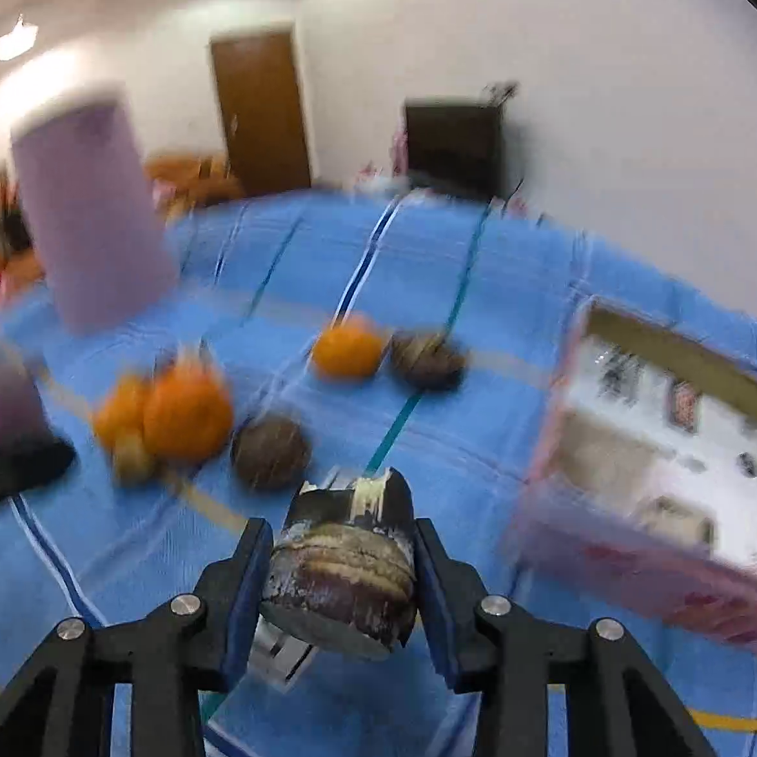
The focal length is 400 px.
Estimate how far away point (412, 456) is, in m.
0.190
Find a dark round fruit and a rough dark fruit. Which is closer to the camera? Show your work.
Dark round fruit: at (269, 446), depth ≈ 17.6 cm
Rough dark fruit: at (423, 359), depth ≈ 21.4 cm
Compare the depths: 17.6 < 21.4
Answer: dark round fruit
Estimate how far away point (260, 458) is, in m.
0.176
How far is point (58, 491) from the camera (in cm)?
18.9
